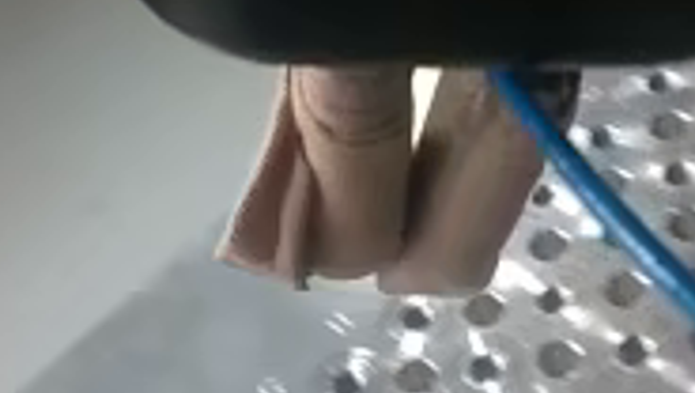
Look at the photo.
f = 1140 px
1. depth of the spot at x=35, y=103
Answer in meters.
Around 1.547 m.
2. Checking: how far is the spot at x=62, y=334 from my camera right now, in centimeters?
Roughly 125.5 cm from the viewpoint.
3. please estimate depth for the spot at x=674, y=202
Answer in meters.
The spot at x=674, y=202 sits about 0.235 m away.
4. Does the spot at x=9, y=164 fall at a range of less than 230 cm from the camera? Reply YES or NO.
YES.
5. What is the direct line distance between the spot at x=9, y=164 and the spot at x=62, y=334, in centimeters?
I'd say 31.6 cm.
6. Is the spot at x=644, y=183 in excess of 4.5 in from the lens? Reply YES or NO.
YES.
